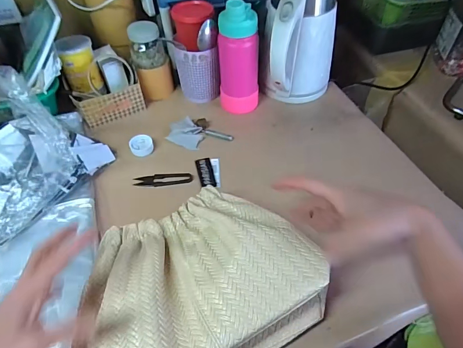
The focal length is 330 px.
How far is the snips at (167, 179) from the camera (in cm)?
57.4
